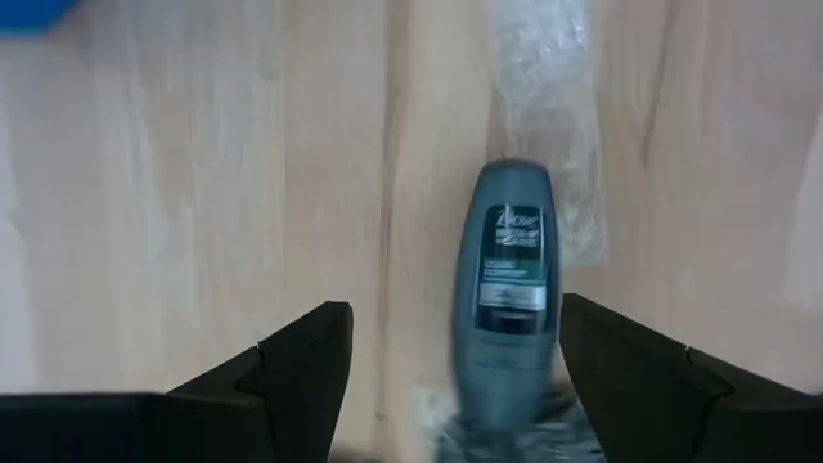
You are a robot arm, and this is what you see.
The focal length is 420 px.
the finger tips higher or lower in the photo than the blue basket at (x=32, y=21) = lower
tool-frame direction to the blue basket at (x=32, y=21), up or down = up
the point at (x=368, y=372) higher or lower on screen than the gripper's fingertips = lower
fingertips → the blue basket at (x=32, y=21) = 8.6 in
